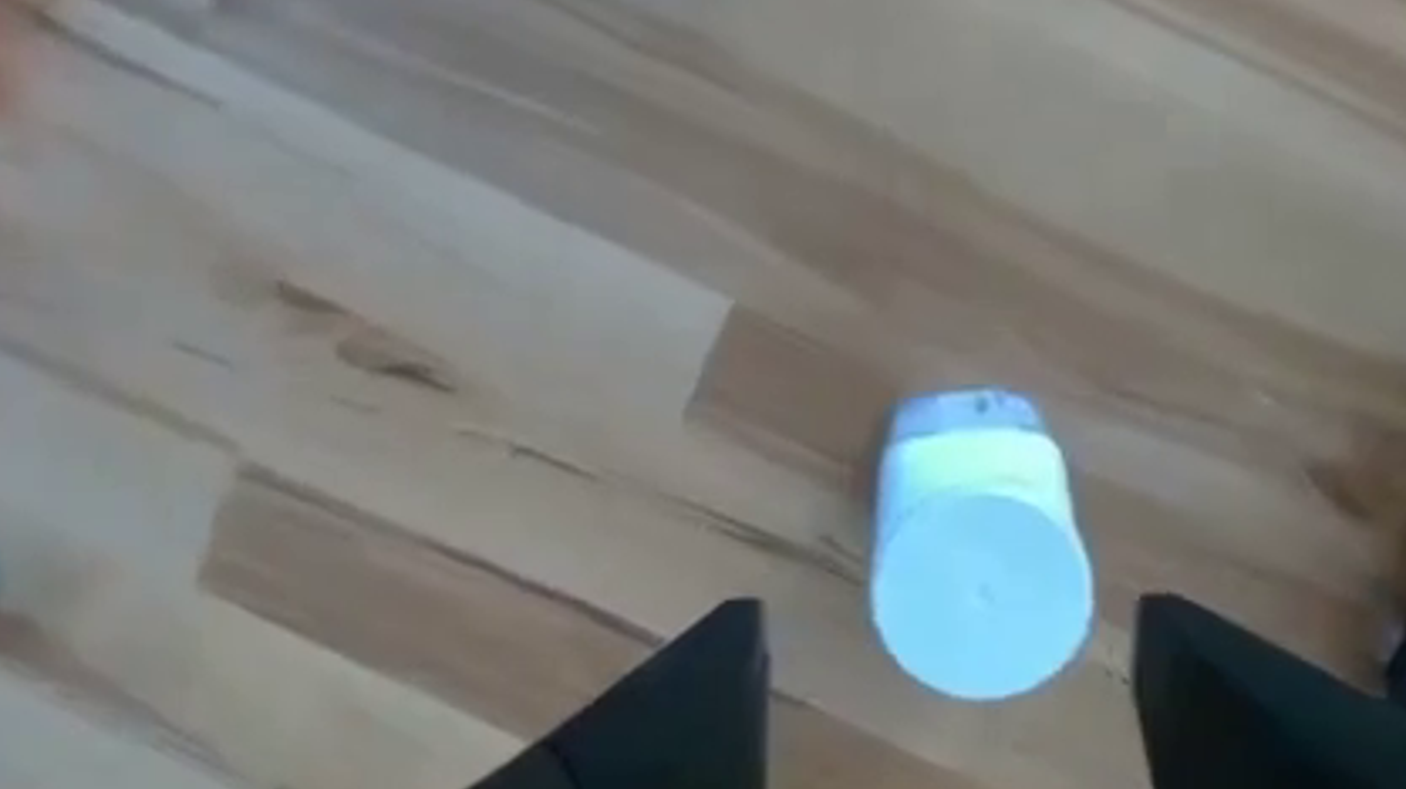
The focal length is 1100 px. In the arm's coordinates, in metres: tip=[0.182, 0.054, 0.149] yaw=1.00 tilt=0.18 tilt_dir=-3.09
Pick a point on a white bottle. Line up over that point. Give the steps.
White bottle: at (972, 547)
Spot straight below the gripper: (981, 443)
Gap right in the image ≈ -0.002 m
Gap up in the image ≈ -0.014 m
Image right, in the arm's axes = (cos(yaw), sin(yaw)) = (cos(1.00), sin(1.00)) = (0.540, 0.841)
Image up, in the arm's axes = (-sin(yaw), cos(yaw)) = (-0.841, 0.540)
Move = gap right × image right + gap up × image up = -0.002 × (0.540, 0.841) + (-0.014) × (-0.841, 0.540) = (0.011, -0.009) m
Target = tip + move = (0.182, 0.054) + (0.011, -0.009) = (0.193, 0.045) m
Length of the move = √(0.011² + (-0.009)²) = 0.014 m
Lined up before moving (within 0.02 m)? 0.014 < 0.02, so yes
